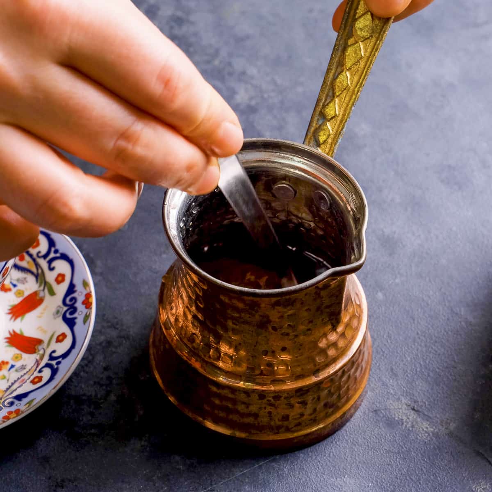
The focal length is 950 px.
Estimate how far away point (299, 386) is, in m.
0.35
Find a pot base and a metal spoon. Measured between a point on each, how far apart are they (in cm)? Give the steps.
Pot base: at (265, 403), depth: about 35.5 cm
Metal spoon: at (253, 214), depth: about 35.3 cm
Offset in the image plane: about 7.1 cm
Depth offset = 35.5 - 35.3 = 0.2 cm
Straight-line distance = sqrt(offset in the image plane^2 + depth offset^2) = sqrt(7.1^2 + 0.2^2) = 7.1 cm
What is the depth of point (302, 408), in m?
0.36
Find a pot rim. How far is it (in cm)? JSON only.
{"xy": [283, 290], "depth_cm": 31.4}
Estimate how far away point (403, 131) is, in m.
0.49
